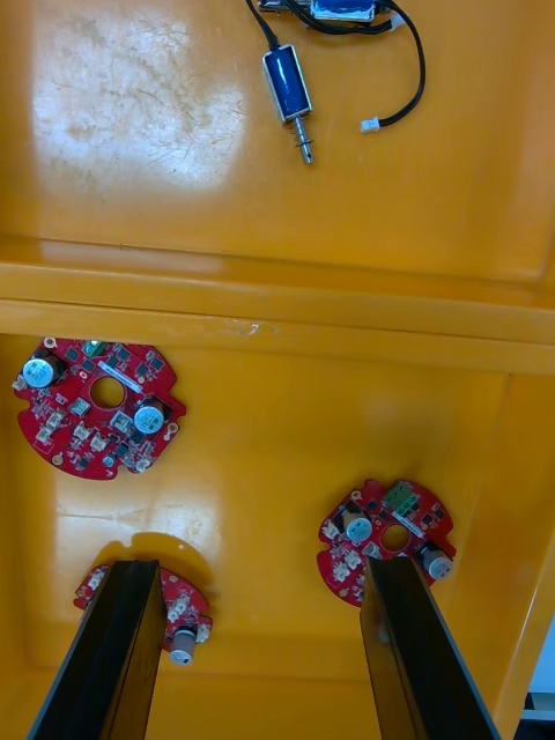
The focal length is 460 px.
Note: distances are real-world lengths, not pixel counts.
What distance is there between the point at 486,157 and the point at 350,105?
0.248ft

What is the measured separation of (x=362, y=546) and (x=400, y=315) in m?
0.169

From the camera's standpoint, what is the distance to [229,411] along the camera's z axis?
0.894ft

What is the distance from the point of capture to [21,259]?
193 mm

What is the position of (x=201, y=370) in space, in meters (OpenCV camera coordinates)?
(-0.038, 0.007, 0.265)

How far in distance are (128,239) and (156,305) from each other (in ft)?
0.239

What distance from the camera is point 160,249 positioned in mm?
245

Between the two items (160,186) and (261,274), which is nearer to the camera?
(261,274)

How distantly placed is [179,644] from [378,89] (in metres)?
0.352

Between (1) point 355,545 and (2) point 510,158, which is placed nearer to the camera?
(2) point 510,158

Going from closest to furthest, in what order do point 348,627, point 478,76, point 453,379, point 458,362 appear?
1. point 458,362
2. point 478,76
3. point 453,379
4. point 348,627

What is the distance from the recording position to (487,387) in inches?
10.68

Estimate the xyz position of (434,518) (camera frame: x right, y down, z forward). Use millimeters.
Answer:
(109, 104, 294)

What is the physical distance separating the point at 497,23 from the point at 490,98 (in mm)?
32

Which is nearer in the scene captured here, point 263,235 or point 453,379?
point 263,235

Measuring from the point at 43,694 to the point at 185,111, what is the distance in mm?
386

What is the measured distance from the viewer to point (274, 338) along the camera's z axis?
19.5cm

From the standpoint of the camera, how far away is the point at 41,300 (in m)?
0.189

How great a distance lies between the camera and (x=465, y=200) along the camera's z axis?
0.788 ft

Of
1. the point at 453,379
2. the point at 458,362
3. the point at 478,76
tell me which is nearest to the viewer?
the point at 458,362

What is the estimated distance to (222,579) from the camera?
12.17 inches

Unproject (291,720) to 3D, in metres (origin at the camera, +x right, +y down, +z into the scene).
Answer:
(0.018, 0.252, 0.313)

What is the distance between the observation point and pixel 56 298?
0.189m
